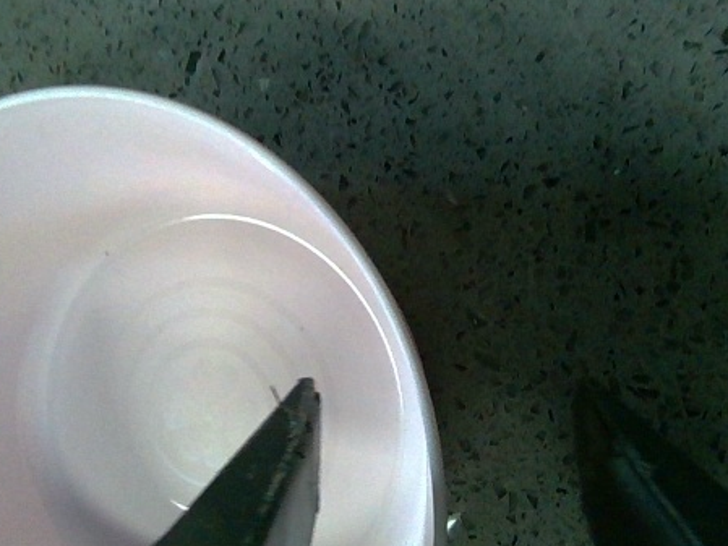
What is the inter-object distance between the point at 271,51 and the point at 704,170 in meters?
0.088

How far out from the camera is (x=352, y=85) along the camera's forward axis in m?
0.130

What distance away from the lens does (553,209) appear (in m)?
0.117

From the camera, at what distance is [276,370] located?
0.133 meters

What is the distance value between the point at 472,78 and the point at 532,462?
0.073 metres

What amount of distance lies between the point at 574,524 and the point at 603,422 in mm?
39

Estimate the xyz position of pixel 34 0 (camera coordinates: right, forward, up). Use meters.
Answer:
(-0.079, 0.155, 0.066)

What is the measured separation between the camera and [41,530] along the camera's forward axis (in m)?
0.142

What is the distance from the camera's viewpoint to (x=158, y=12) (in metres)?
0.144

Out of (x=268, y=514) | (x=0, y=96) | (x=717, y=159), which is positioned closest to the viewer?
(x=268, y=514)

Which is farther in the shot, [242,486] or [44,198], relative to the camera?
[44,198]

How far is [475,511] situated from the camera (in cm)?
12.2

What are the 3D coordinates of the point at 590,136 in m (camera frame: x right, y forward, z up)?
(0.042, 0.116, 0.025)

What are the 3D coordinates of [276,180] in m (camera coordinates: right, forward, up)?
(-0.012, 0.091, 0.013)

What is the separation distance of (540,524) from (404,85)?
0.286ft

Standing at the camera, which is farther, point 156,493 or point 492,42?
point 156,493

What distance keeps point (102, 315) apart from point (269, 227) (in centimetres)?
4.4

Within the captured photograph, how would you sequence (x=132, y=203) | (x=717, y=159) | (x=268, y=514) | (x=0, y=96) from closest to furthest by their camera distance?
(x=268, y=514)
(x=717, y=159)
(x=132, y=203)
(x=0, y=96)

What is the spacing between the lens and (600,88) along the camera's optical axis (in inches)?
4.53

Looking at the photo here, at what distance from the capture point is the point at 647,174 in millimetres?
113

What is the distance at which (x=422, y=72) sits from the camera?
12.5 centimetres

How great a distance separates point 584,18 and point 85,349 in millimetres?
124

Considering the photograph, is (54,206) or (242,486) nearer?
(242,486)
